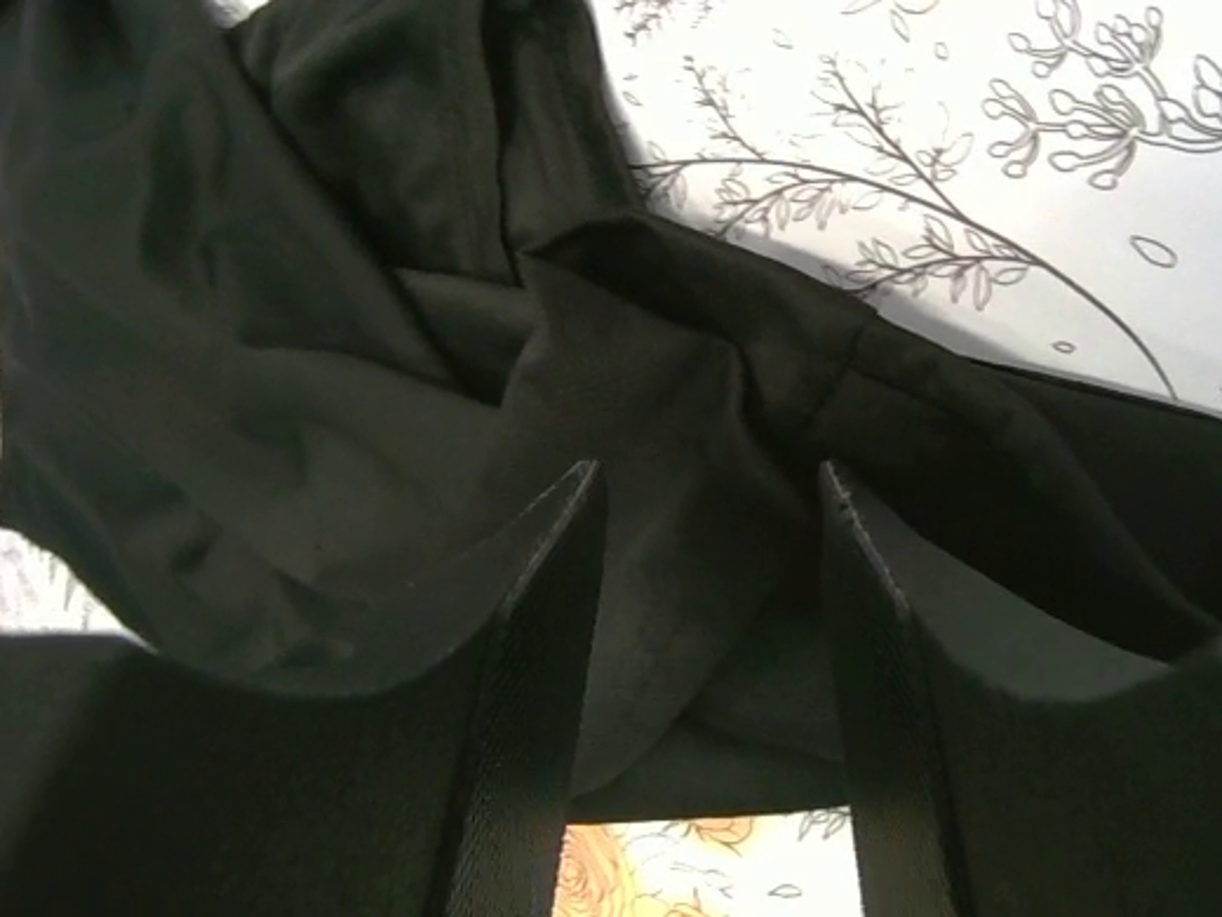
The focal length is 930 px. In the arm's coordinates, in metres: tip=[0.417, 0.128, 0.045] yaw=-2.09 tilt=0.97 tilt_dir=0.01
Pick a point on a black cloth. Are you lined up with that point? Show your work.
Black cloth: at (337, 276)
Where the gripper would land, going straight down: (769, 465)
Error right in the picture ≈ -0.129 m
Error up in the picture ≈ 0.034 m
Picture right, in the arm's axes = (cos(yaw), sin(yaw)) = (cos(-2.09), sin(-2.09)) = (-0.496, -0.868)
Picture up, in the arm's axes = (-sin(yaw), cos(yaw)) = (0.868, -0.496)
Move = error right × picture right + error up × picture up = -0.129 × (-0.496, -0.868) + 0.034 × (0.868, -0.496) = (0.093, 0.095) m
New position = tip + move = (0.417, 0.128) + (0.093, 0.095) = (0.510, 0.223) m
Length of the move = √(0.093² + 0.095²) = 0.133 m
Lined up (within 0.02 m)? 0.133 ≥ 0.02, so no
